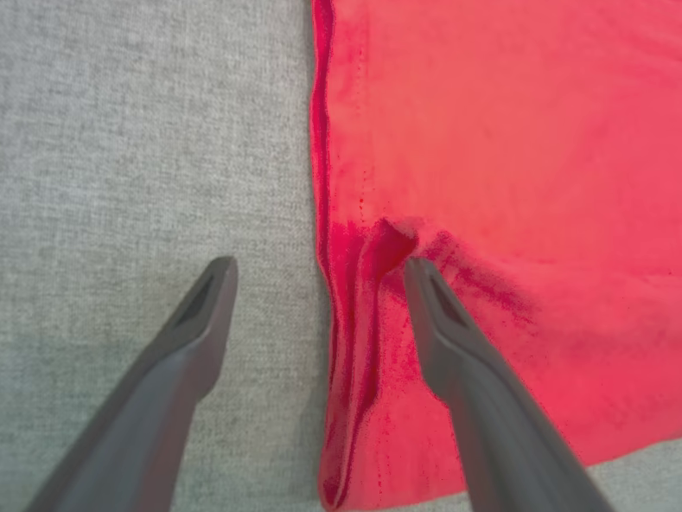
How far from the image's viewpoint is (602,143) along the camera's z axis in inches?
7.42

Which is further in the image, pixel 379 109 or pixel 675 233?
pixel 675 233

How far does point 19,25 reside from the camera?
0.096m

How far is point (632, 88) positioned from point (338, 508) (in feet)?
0.723

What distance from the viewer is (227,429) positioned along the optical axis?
0.112 metres

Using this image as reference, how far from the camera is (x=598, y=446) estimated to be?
166 mm

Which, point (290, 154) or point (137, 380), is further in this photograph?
point (290, 154)

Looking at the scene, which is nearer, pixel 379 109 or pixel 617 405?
pixel 379 109

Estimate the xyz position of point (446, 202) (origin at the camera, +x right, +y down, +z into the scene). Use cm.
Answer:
(3.6, -1.8, 14.7)

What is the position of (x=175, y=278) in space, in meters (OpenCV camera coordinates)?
(-0.043, 0.006, 0.107)

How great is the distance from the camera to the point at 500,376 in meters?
0.074

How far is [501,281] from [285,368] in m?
0.075

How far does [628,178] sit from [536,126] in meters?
0.057

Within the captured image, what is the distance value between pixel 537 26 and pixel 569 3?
0.091 feet

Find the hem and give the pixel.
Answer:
[361, 295]

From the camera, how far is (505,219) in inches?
6.22

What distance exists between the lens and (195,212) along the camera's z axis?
0.110 m

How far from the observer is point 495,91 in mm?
163
